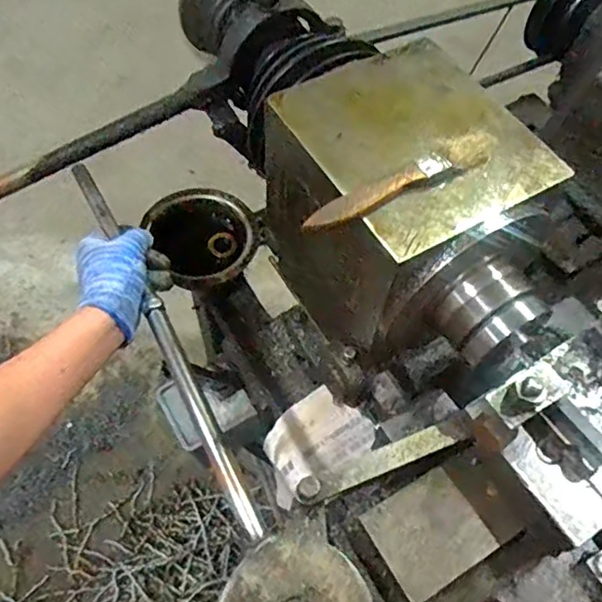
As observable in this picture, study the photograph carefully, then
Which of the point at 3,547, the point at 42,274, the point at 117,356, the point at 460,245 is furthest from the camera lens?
the point at 42,274

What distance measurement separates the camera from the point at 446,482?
42.9 cm

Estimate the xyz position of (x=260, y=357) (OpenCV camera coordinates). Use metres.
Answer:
(-0.048, 0.067, 0.679)

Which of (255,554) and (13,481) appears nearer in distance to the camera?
(255,554)

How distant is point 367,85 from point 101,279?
26.9 cm

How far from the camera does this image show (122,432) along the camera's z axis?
1.35m

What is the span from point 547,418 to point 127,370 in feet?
3.91

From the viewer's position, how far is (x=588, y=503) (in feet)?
1.26

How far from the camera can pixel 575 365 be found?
0.44 m

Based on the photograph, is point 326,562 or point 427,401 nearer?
point 326,562

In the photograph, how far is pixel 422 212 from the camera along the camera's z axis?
38.0cm

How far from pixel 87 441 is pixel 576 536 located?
3.901 feet

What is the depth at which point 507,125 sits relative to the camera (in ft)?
1.36

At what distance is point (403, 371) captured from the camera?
1.719ft

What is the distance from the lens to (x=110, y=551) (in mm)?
1193

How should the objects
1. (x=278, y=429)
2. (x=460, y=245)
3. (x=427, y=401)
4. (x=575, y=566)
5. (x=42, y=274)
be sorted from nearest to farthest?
(x=460, y=245), (x=575, y=566), (x=427, y=401), (x=278, y=429), (x=42, y=274)

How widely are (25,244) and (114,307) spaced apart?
1.40m

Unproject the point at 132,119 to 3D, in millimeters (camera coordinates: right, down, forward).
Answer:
(-155, -167, 527)

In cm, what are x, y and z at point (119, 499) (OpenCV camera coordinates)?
(-40.7, 44.6, 128.6)

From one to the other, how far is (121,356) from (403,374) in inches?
41.53

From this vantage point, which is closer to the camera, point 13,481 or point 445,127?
point 445,127

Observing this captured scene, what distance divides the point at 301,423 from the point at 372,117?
0.33 meters

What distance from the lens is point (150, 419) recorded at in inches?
54.13
